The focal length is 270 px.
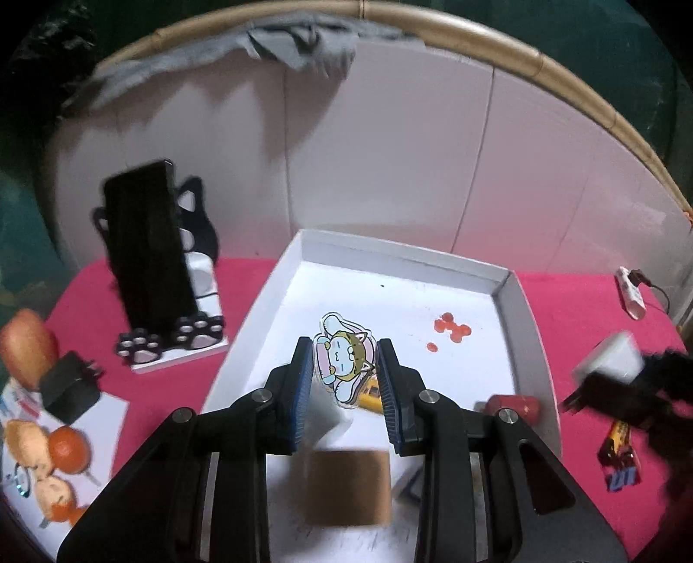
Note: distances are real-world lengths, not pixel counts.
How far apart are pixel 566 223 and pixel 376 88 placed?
31.5 centimetres

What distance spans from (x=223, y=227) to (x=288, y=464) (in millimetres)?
244

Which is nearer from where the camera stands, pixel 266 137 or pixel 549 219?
pixel 266 137

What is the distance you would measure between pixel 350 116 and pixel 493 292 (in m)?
0.25

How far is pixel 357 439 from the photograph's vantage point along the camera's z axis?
0.553 ft

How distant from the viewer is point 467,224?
0.931ft

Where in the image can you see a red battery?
(513, 405)

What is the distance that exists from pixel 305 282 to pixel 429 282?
0.14 meters

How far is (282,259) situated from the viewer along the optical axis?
0.24m

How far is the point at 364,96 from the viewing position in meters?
0.19

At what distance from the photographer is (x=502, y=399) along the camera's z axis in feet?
0.55

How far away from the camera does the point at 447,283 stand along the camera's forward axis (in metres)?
0.29

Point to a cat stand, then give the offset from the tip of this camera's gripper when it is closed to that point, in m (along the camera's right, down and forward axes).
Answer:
[205,234], offset (-0.133, -0.082, 0.102)

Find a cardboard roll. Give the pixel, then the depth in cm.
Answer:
[347, 487], 10.7 cm

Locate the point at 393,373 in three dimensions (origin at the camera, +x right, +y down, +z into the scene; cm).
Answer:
(1.8, 3.2, 9.0)

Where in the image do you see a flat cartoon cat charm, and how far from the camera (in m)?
[343, 362], 0.112 m

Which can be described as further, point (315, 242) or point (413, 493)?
point (315, 242)

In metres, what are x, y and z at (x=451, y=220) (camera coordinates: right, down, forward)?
(0.123, -0.072, 0.280)

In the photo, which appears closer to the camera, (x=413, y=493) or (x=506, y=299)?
(x=413, y=493)

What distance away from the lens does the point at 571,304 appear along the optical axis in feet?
0.93

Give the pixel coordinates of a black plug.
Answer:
[72,390]

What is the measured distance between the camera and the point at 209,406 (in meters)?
0.14

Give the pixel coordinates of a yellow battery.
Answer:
[371,392]
